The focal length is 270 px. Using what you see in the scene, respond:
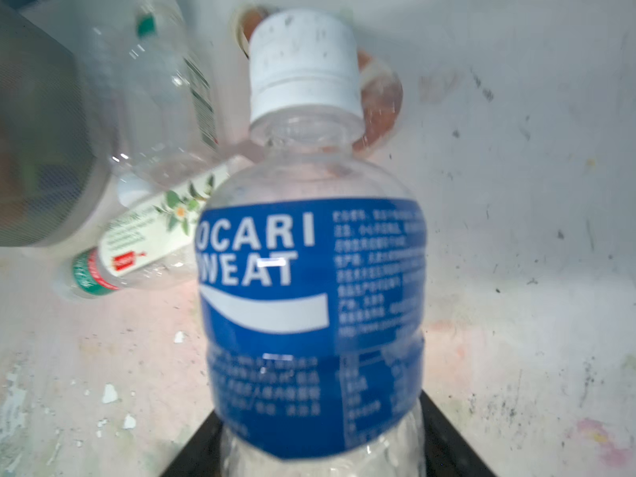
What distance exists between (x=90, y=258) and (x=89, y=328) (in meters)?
0.112

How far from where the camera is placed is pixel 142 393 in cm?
25.2

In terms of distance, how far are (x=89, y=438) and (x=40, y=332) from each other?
12.9cm

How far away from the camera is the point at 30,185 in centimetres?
24.8

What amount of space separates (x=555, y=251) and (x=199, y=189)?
9.19 inches

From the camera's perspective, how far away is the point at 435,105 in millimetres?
203

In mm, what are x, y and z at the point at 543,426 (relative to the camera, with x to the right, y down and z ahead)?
(139, 109, 160)

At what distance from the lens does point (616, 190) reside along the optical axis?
164 millimetres

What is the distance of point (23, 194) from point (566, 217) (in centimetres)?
43.2

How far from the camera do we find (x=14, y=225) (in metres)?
0.261

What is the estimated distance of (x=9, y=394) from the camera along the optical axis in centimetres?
31.0

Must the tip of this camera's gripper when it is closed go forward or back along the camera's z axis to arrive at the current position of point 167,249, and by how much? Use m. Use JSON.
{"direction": "forward", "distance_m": 0.095}

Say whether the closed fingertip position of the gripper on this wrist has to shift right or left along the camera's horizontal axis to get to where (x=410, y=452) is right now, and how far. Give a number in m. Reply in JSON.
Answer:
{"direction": "right", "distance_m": 0.022}

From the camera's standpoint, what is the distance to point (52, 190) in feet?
0.860

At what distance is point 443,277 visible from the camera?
0.612 ft

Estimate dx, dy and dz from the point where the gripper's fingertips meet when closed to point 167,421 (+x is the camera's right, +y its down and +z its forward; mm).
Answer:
(-137, 102, 148)

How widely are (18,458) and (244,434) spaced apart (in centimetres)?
44.4

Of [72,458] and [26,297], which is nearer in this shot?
[72,458]

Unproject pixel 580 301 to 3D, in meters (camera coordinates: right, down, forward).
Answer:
(0.162, 0.036, 0.162)

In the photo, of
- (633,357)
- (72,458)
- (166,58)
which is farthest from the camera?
(72,458)

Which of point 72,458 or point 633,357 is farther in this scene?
point 72,458

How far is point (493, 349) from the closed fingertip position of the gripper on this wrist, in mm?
141

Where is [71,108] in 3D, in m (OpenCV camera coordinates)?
(-0.233, -0.115, 0.262)

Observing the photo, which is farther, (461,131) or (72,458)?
(72,458)

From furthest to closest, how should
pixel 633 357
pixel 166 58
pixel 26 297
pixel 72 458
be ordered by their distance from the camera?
pixel 26 297 → pixel 72 458 → pixel 166 58 → pixel 633 357

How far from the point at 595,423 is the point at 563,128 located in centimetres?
17.2

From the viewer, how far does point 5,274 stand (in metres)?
0.336
